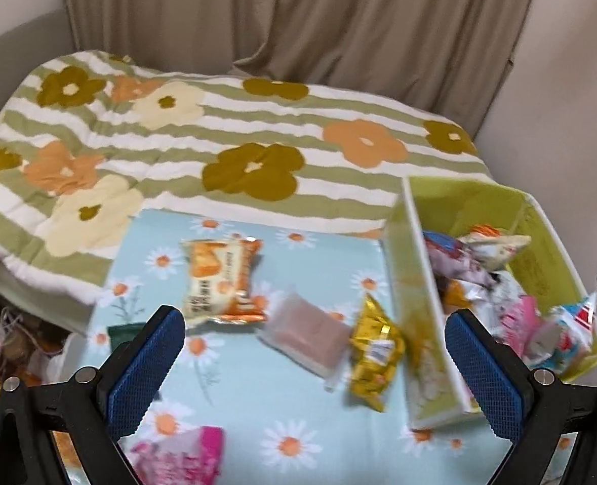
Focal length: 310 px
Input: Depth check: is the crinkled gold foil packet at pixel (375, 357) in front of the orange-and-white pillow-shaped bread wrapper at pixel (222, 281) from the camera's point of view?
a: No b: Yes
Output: b: Yes
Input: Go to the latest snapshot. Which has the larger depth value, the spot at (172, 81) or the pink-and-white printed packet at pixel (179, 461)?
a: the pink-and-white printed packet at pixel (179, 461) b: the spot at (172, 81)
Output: b: the spot at (172, 81)
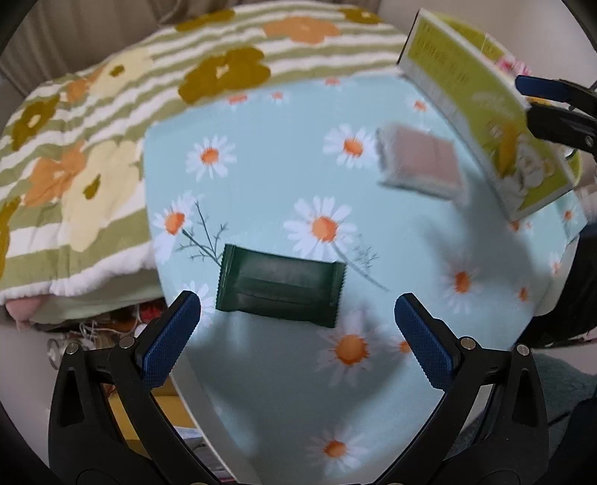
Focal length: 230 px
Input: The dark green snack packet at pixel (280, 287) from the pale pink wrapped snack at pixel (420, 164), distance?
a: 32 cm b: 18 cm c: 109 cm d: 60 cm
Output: b: 18 cm
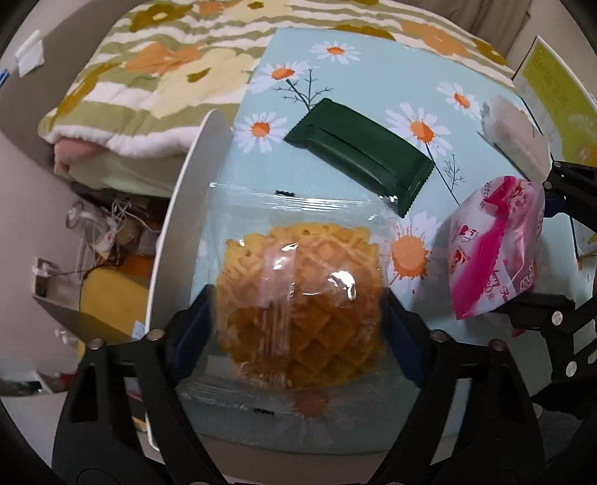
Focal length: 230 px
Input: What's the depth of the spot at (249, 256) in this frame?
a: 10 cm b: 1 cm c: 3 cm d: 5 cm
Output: a: 10 cm
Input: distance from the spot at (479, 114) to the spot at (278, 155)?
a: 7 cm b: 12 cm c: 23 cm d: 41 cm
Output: c: 23 cm
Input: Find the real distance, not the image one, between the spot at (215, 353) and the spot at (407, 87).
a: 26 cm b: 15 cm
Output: a: 26 cm
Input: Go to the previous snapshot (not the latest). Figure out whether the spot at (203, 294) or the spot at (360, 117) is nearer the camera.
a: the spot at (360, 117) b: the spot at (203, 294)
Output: b: the spot at (203, 294)
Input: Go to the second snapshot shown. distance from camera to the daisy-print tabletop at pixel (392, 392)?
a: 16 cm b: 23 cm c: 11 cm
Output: a: 16 cm
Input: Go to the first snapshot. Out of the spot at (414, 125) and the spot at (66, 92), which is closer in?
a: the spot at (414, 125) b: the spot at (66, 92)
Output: b: the spot at (66, 92)
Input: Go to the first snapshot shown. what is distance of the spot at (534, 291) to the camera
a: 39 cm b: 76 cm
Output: a: 39 cm
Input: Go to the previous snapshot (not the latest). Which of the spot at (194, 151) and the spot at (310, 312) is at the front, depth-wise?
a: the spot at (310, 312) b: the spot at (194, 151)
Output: a: the spot at (310, 312)
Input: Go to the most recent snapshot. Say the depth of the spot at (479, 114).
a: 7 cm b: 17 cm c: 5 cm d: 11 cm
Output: b: 17 cm
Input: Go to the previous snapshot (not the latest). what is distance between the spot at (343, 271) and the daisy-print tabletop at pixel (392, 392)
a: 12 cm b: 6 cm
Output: a: 12 cm
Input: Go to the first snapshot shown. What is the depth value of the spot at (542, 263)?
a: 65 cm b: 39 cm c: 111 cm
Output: b: 39 cm
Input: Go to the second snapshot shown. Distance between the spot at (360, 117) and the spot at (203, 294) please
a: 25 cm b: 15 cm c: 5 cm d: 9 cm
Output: a: 25 cm
